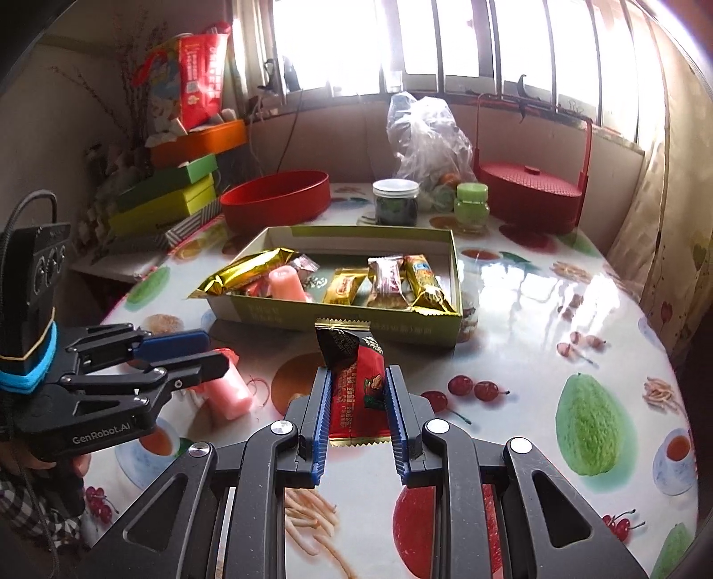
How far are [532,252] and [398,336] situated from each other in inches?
10.17

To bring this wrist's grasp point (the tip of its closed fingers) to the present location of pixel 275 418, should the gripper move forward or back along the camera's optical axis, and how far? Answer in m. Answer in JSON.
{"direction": "forward", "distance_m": 0.055}

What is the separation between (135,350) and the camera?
0.471 feet

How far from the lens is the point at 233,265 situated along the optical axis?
9.81 inches

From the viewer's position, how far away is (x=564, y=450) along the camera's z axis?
132 mm

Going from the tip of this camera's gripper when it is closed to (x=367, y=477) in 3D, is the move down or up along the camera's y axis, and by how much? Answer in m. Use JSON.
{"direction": "down", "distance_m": 0.072}

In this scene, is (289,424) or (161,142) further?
(161,142)

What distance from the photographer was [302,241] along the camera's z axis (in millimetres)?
359

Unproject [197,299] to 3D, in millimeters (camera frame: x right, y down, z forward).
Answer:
(-200, -5, 306)

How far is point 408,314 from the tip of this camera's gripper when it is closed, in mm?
90

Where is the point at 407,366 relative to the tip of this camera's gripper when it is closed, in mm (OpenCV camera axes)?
(40, 13, 81)

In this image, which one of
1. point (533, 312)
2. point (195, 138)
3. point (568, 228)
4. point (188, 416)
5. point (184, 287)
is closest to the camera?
point (188, 416)

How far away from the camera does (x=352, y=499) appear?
136 millimetres

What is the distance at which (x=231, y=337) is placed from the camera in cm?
25.1

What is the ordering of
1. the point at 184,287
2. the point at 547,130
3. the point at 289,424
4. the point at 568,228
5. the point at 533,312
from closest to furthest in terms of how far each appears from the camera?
the point at 289,424 < the point at 533,312 < the point at 184,287 < the point at 568,228 < the point at 547,130

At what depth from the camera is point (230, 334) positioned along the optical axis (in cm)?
25.5

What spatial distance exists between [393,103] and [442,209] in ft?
0.748

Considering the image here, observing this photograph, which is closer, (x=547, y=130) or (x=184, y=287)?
(x=184, y=287)

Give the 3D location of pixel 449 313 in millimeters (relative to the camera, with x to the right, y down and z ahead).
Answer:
(70, 8, 198)

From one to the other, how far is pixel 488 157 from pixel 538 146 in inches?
5.39

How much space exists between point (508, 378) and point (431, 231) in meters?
0.191

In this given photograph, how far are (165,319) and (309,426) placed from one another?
30.1 cm

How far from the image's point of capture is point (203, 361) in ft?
0.481

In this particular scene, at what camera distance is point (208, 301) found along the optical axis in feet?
0.845

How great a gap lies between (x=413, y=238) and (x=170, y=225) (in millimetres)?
517

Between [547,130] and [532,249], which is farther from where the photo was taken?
[547,130]

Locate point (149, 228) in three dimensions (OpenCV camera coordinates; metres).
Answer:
(-0.489, -0.179, 0.499)
